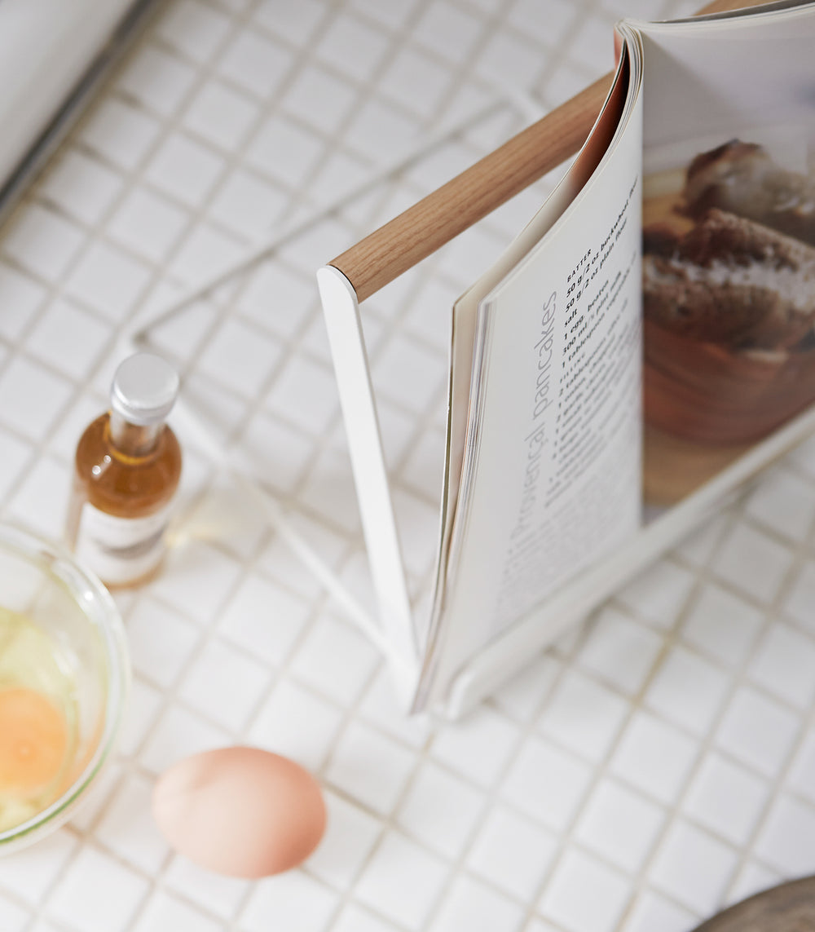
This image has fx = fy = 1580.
What's the distance between the brown egg at (240, 812) and the bottle label at (121, 543)?
[a] 755 millimeters
[b] 213 millimeters
[c] 113 millimeters
[d] 401 millimeters
c
Report the point-to-point distance between the book page at (552, 408) and the silver bottle cap at (144, 389).
[a] 208 millimeters
[b] 91 millimeters
[c] 137 millimeters
c
How much distance separates the camera from the brown egg at (240, 812)?
[a] 1035 millimeters
[b] 598 millimeters
b
Tell me how far into the scene the small glass bottle at (128, 475) sits, measured from the camera.
[a] 1973 millimeters
[b] 324 millimeters
[c] 1080 millimeters
[d] 591 millimeters
d
Looking at this photo, would you say the silver bottle cap at (144, 389) is nearer to the camera than the bottle label at (121, 543)?
[a] Yes
[b] No
a
the depth at the spot at pixel (222, 708)?
[a] 71 millimeters
[b] 310 millimeters
[c] 148 millimeters
[d] 651 millimeters
d
